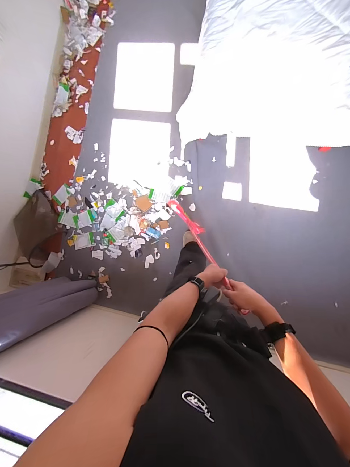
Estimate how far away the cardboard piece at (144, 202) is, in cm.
163.3
